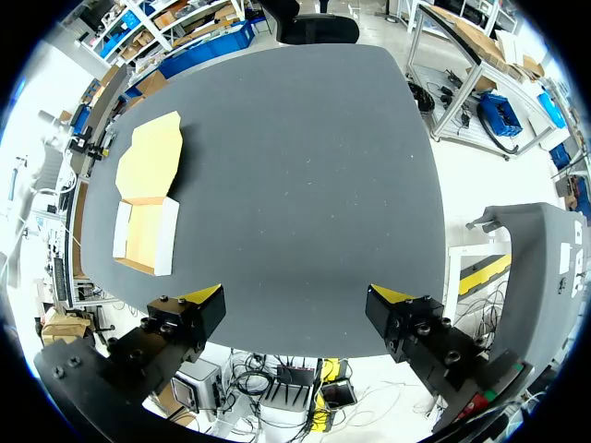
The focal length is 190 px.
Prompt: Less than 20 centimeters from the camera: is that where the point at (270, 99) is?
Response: No.

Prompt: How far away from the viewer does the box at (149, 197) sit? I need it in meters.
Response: Roughly 0.309 meters from the viewpoint.

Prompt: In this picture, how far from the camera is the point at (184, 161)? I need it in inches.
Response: Somewhere near 13.6 inches.

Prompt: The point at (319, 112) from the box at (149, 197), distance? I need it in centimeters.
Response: It's about 37.1 centimeters.

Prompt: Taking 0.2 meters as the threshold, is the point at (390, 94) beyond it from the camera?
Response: Yes.

